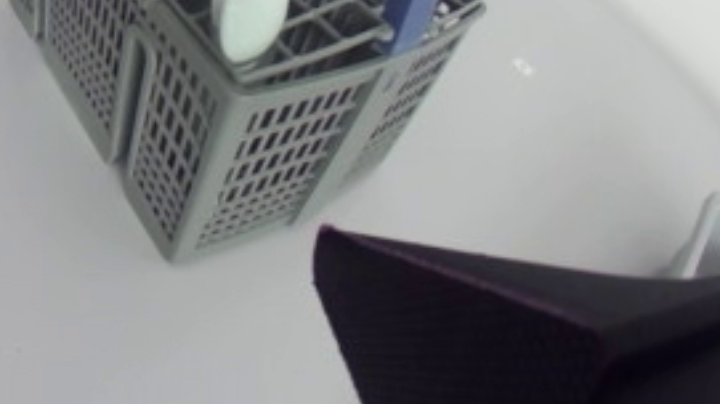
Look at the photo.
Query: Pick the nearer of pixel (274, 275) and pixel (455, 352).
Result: pixel (455, 352)
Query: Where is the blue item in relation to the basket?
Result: The blue item is in the grey basket.
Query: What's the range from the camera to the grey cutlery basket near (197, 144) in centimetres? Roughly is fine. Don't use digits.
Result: twenty-one centimetres
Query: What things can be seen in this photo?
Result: A basket with utensils, a pale surface, a black gripper
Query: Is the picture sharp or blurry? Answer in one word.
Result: Blurry
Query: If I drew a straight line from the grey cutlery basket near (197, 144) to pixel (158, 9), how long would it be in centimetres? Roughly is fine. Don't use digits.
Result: five centimetres
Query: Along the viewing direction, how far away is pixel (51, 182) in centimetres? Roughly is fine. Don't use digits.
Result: twenty-six centimetres
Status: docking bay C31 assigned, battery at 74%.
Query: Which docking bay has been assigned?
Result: The assigned docking bay is C31.
